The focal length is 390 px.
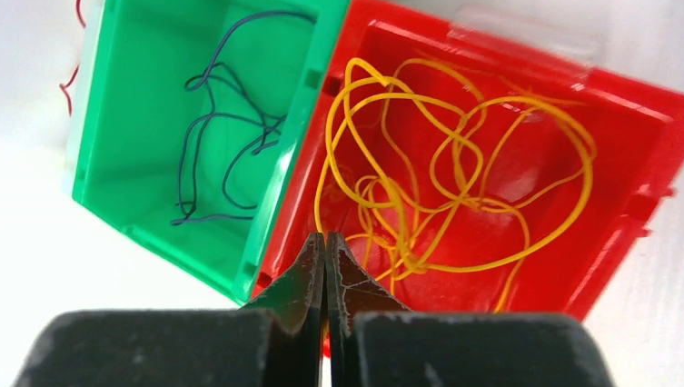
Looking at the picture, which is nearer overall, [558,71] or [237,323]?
[237,323]

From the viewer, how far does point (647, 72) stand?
18.3 cm

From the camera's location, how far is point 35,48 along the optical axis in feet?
1.02

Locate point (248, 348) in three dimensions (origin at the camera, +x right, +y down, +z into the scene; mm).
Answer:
(-8, 13, 32)

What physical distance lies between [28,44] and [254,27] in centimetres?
22.0

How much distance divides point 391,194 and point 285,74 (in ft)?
0.32

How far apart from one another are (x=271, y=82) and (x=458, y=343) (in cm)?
23.1

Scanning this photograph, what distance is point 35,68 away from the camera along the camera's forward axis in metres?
0.32

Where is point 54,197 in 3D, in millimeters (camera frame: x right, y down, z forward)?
(-251, 4, 332)

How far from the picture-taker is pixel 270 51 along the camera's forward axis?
0.24 meters

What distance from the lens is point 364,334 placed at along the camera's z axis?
0.03 metres

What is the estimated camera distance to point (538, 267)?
17.9 cm

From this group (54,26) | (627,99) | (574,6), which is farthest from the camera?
(54,26)

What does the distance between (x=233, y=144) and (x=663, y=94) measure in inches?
8.51

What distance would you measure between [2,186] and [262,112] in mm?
292

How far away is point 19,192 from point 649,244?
0.47m

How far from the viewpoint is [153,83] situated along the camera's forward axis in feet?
0.70

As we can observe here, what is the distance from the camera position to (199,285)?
0.954 feet

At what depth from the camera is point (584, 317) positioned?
137mm

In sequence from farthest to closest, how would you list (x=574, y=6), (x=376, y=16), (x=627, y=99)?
(x=574, y=6) > (x=376, y=16) > (x=627, y=99)

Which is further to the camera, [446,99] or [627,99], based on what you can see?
[446,99]

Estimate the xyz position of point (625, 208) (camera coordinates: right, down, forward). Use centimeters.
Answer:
(9.0, 0.5, 12.7)
